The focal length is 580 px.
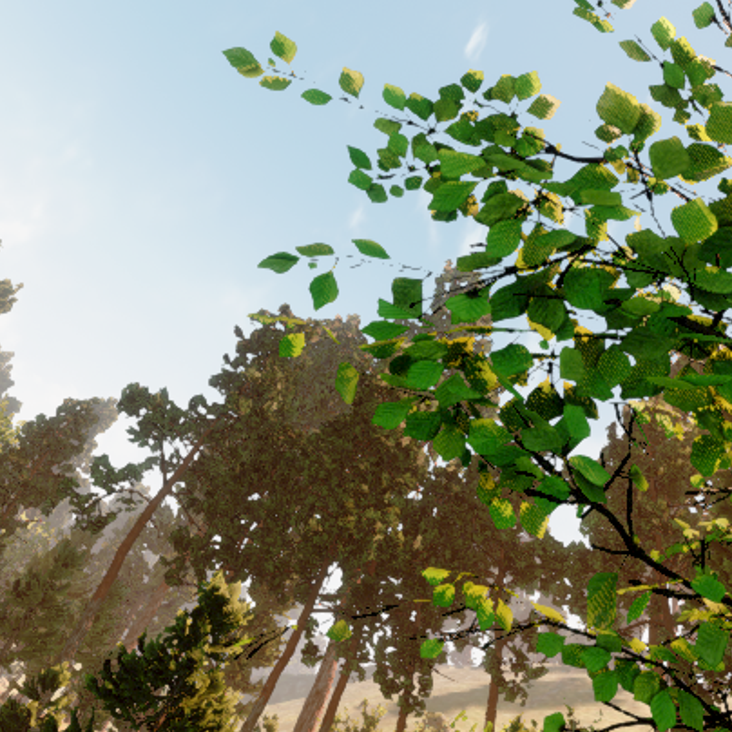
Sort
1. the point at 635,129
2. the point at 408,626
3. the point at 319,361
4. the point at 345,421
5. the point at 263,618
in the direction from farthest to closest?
the point at 319,361, the point at 263,618, the point at 345,421, the point at 408,626, the point at 635,129

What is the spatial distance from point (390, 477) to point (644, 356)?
37.2m

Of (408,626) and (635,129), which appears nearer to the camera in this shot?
(635,129)

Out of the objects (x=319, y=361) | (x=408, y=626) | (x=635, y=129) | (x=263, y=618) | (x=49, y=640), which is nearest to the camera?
(x=635, y=129)

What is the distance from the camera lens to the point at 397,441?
1615 inches

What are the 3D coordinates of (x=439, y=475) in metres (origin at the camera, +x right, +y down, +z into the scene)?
(5.45, 7.76, 41.56)

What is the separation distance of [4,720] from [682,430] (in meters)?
27.6

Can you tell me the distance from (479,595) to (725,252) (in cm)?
337

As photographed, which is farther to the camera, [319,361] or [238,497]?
[319,361]

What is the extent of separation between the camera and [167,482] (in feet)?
149

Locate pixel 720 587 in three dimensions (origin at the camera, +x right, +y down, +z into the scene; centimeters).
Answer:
(223, 138, 351)

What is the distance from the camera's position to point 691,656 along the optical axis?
3.86 m

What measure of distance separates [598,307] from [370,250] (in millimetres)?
1227

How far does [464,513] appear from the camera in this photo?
39276 millimetres

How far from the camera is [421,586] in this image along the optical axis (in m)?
34.8

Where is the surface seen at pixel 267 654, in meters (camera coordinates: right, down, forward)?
(-9.06, 27.52, 58.15)

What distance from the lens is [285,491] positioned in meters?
43.0

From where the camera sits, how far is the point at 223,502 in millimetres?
40267

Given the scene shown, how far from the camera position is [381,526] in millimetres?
35247

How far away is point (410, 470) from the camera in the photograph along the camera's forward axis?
42.1 m

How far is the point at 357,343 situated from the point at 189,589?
39.7 metres

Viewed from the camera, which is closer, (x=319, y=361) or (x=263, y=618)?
(x=263, y=618)

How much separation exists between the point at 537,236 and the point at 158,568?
264 feet
